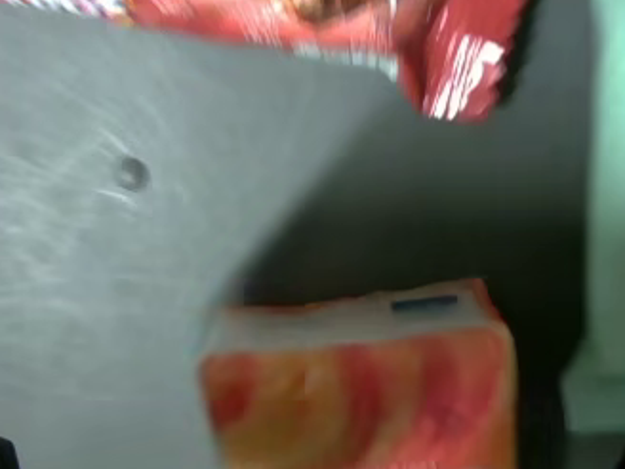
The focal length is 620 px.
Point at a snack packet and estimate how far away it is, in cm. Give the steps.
Pixel: (362, 387)
Edges: (219, 446), (513, 439)
Span in pixels = √((513 - 219)² + (446 - 439)²) = 294 px
Actual span ≈ 5.0 cm
Distance = focal length · actual span / span in pixels = 620 · 5.0 / 294 = 10.5 cm
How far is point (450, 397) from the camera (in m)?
0.103
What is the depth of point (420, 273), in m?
0.123
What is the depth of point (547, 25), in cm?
10.7
